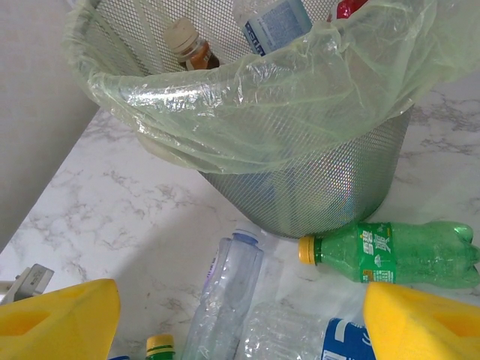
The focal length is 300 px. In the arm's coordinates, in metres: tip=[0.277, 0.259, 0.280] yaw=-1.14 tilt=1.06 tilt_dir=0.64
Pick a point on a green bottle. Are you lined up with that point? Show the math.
Green bottle: pixel (394, 251)
Spot straight below the gripper: (325, 349)
Gap right in the image ≈ 0.074 m
Gap up in the image ≈ 0.077 m
Image right, in the arm's axes = (cos(yaw), sin(yaw)) = (cos(-1.14), sin(-1.14)) = (0.418, -0.909)
Image up, in the arm's axes = (-sin(yaw), cos(yaw)) = (0.909, 0.418)
Move = gap right × image right + gap up × image up = 0.074 × (0.418, -0.909) + 0.077 × (0.909, 0.418) = (0.101, -0.035) m
Target = tip + move = (0.277, 0.259) + (0.101, -0.035) = (0.378, 0.224) m
Distance to move = √(0.101² + (-0.035)²) = 0.107 m
Lined up (within 0.02 m)? 0.107 ≥ 0.02, so no
